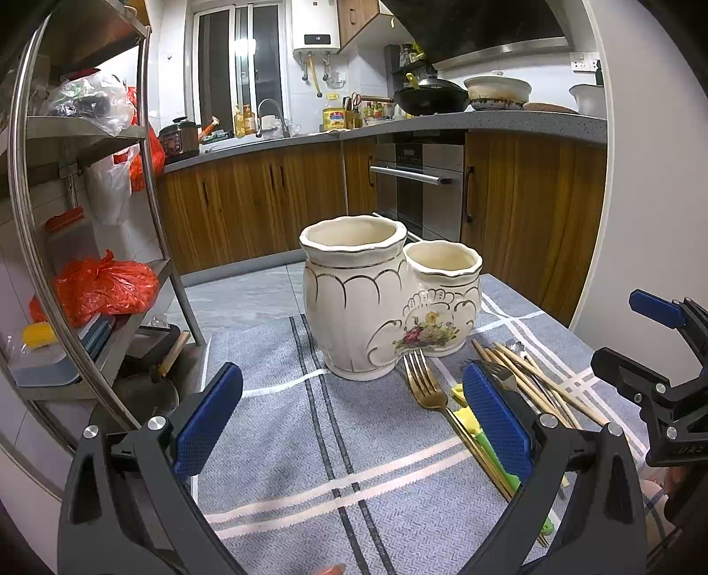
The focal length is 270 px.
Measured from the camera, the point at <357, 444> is nineteen centimetres away.
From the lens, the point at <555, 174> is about thirty-six centimetres away.
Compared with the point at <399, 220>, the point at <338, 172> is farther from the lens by forty-eight centimetres.
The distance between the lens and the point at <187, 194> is one hundred twenty-eight centimetres.
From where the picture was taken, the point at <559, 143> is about thirty-three centimetres away.
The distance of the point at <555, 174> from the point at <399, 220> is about seventy-one centimetres.
